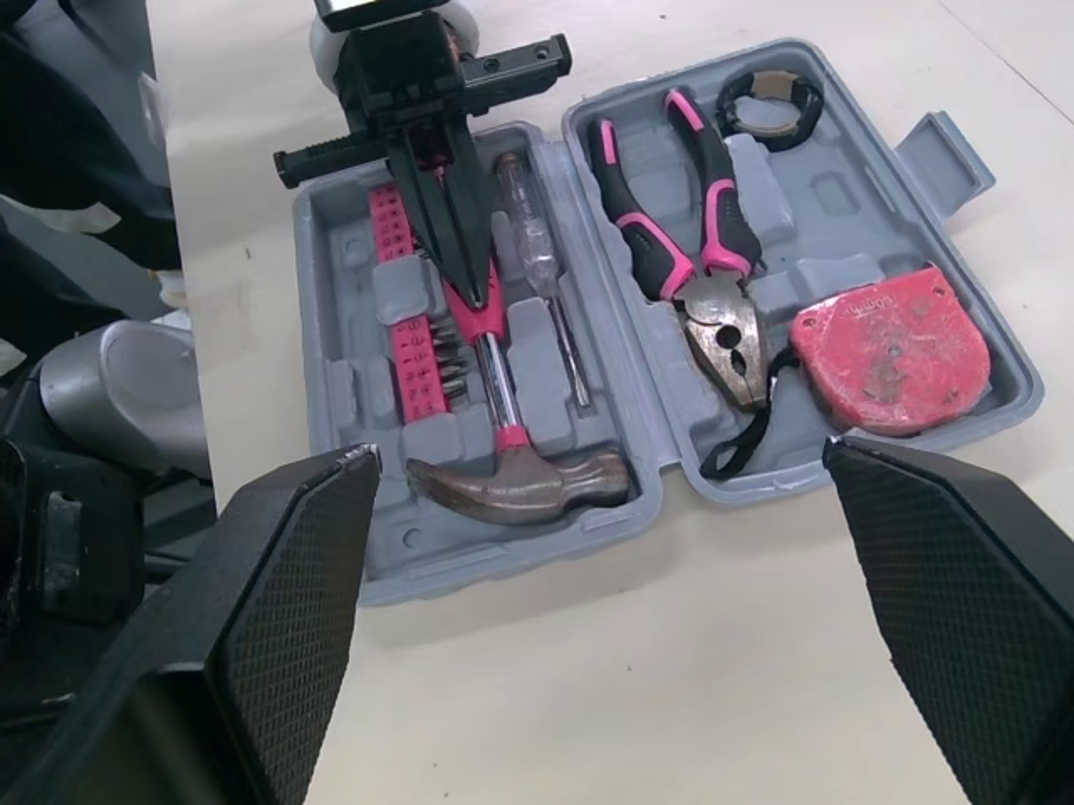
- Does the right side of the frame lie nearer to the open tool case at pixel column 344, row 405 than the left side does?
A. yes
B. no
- B
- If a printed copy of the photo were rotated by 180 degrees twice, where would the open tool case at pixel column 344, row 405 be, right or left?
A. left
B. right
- A
